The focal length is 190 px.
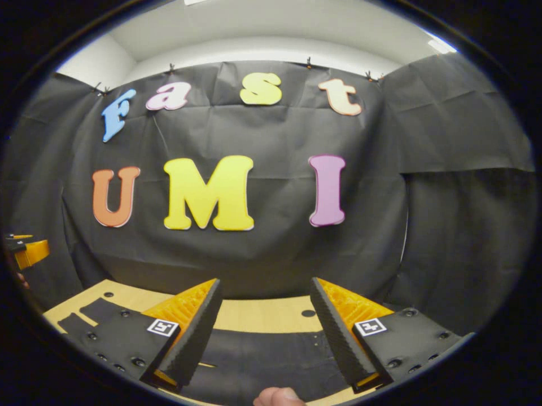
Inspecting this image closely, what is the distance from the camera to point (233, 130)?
2.253ft

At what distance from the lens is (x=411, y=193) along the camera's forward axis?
695 mm

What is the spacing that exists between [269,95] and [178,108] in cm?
44.2

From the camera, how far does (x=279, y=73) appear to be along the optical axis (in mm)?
750

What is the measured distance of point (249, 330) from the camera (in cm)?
44.2

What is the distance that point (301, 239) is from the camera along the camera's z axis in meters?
0.689

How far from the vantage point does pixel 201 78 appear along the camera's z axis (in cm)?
67.8

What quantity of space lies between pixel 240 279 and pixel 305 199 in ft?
1.468

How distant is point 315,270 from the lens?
2.319 feet

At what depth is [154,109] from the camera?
24.24 inches

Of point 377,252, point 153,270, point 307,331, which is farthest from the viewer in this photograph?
point 377,252

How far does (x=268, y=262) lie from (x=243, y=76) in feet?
3.373

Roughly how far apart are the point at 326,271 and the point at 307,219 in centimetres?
29.1

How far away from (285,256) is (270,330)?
332 mm

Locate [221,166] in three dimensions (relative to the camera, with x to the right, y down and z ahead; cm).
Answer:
(-18.9, -15.9, 65.9)

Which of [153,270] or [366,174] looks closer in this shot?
[153,270]

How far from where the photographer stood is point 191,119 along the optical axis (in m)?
0.659

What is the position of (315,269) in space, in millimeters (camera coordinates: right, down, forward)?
(195, 324, 707)

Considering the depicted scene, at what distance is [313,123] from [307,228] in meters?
0.529

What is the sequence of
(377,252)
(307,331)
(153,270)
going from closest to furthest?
(307,331) → (153,270) → (377,252)

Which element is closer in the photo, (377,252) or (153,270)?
(153,270)

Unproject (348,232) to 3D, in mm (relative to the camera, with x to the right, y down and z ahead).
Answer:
(340, 142, 726)
